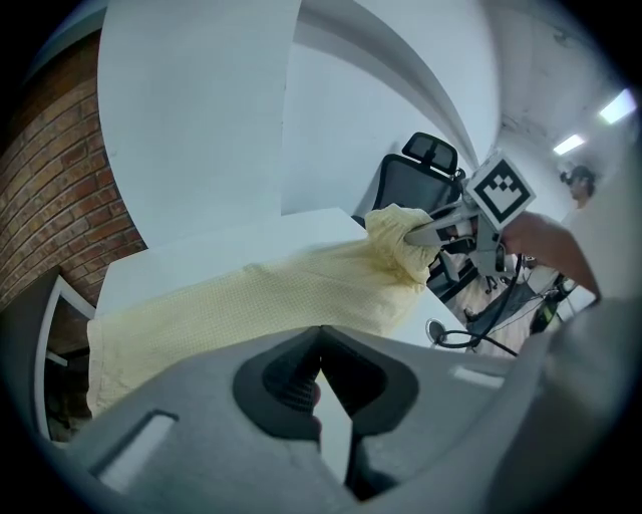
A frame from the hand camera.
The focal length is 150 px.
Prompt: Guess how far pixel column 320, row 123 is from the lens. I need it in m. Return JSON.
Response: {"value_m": 0.493}

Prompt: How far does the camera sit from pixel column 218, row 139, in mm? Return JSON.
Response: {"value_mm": 244}

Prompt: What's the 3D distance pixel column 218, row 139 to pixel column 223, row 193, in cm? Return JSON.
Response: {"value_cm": 13.2}

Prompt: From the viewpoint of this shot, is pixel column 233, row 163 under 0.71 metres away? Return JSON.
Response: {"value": true}

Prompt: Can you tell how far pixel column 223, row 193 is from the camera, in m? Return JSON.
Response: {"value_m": 0.332}

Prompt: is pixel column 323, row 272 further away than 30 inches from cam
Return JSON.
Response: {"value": false}

